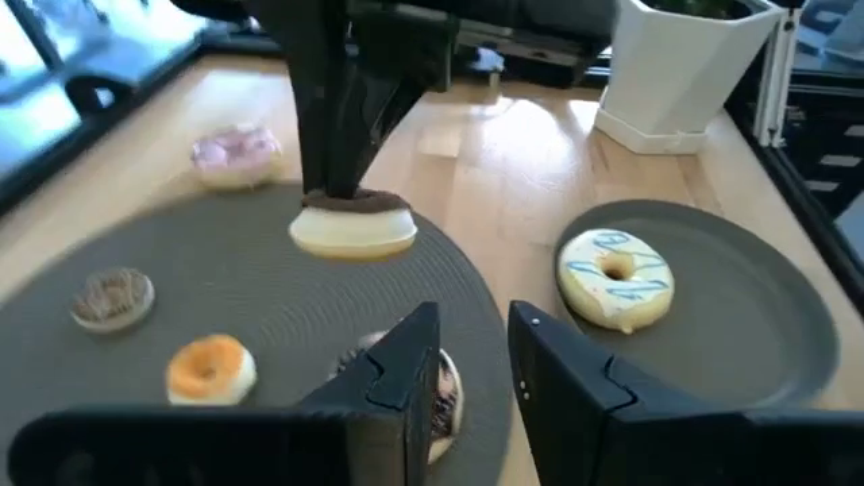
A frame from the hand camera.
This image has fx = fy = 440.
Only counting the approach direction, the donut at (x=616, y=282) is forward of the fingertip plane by 18 centimeters.
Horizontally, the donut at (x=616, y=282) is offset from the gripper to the right.
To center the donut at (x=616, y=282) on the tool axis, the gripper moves 12 centimeters to the right and 7 centimeters down.
